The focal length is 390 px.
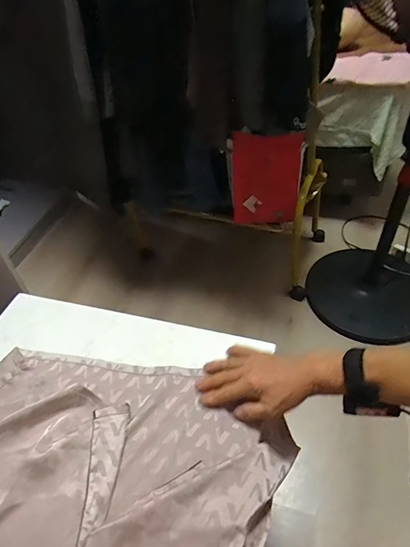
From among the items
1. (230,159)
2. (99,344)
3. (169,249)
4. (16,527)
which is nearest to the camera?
(16,527)

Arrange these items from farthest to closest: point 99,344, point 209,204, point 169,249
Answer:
point 169,249
point 209,204
point 99,344

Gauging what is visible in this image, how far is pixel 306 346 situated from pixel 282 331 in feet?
0.284

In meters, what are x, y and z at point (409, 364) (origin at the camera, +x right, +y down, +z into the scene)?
(0.236, 0.105, 0.446)

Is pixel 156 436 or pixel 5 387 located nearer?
pixel 156 436

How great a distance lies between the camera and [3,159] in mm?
1430

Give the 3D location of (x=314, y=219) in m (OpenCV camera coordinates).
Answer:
(0.386, -0.190, 1.363)

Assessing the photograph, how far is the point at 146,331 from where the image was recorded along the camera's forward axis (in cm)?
65.2

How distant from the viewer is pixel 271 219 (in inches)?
42.26

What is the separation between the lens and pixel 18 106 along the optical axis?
4.293 feet

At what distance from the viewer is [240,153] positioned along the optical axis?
3.106ft

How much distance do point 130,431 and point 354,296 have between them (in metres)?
0.883

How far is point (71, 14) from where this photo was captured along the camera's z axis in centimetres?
84.4

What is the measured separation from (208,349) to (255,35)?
58.2 cm

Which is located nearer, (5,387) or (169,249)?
(5,387)

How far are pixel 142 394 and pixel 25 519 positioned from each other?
20.0 cm

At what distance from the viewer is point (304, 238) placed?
141.5 centimetres

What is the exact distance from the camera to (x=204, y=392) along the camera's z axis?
552mm

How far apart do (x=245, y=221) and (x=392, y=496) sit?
2.469ft

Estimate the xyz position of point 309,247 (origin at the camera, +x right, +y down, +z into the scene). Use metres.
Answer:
(0.381, -0.097, 1.410)

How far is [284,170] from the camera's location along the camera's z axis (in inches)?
38.38

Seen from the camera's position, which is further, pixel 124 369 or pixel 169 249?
pixel 169 249

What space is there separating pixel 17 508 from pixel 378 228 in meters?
1.341
